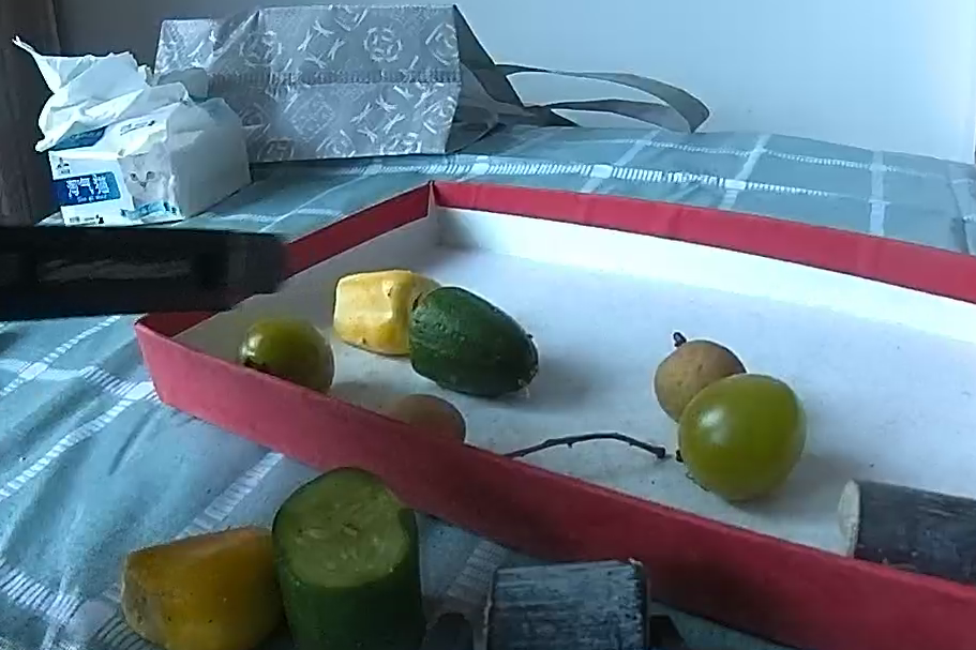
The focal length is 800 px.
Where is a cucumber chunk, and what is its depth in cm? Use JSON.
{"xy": [345, 569], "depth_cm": 15.9}
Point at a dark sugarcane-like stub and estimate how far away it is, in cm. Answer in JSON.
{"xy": [574, 630], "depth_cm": 12.7}
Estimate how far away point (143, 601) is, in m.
0.17
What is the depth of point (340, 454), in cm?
22.5
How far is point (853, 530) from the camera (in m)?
0.16
